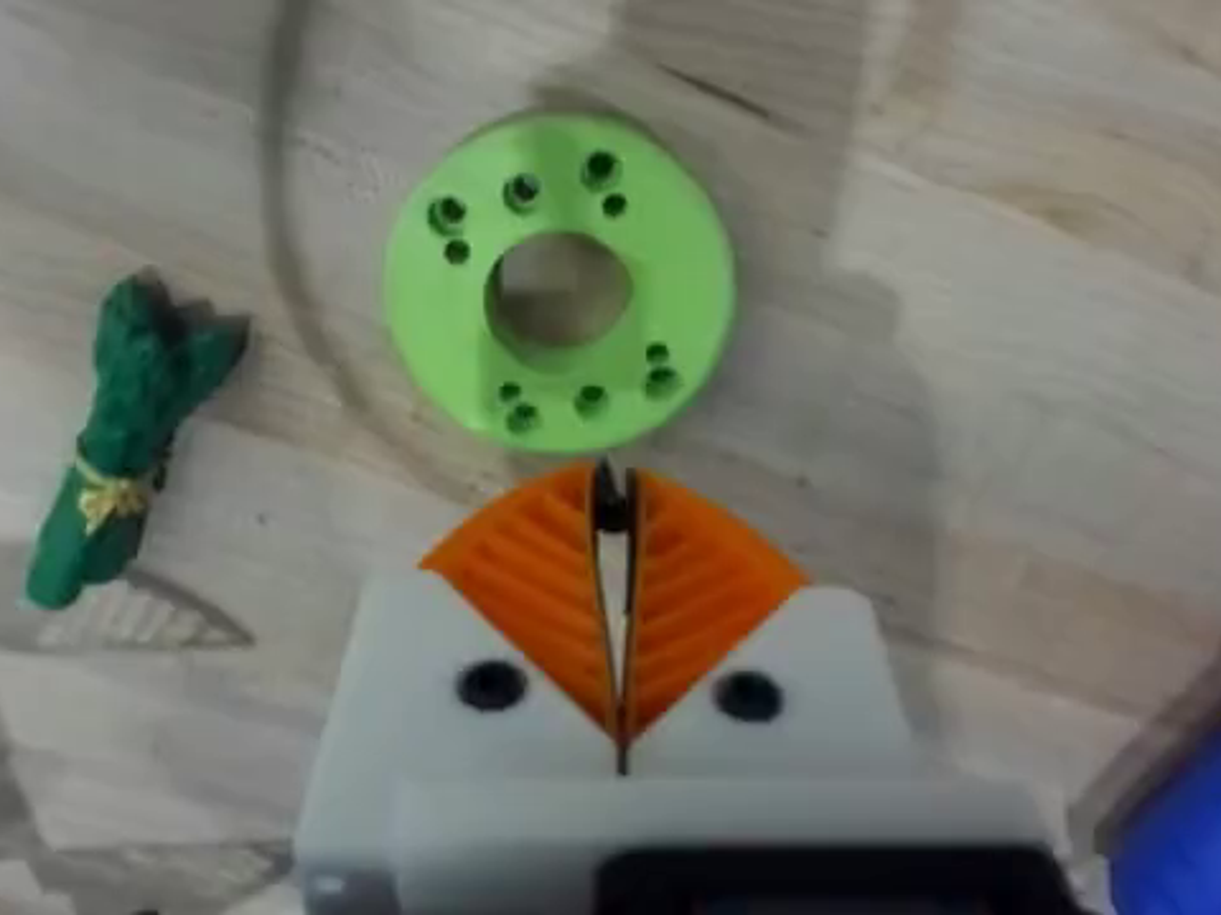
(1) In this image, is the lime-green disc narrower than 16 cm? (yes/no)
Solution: Yes
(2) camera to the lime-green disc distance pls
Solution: ~21.8 cm
